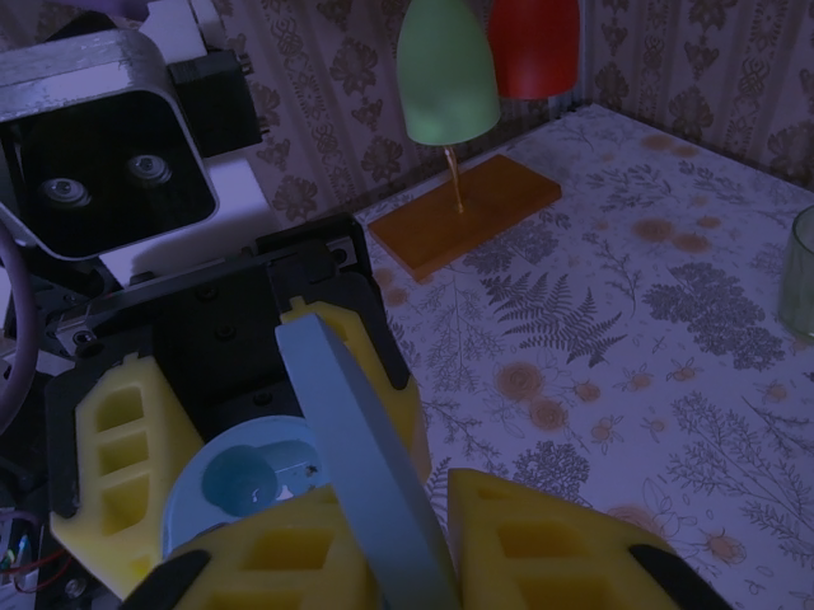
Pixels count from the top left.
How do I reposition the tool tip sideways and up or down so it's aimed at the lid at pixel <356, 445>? Shift 0.9 centimeters to the left and 2.5 centimeters up.
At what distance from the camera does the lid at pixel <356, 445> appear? Estimated at 6.8 centimeters.
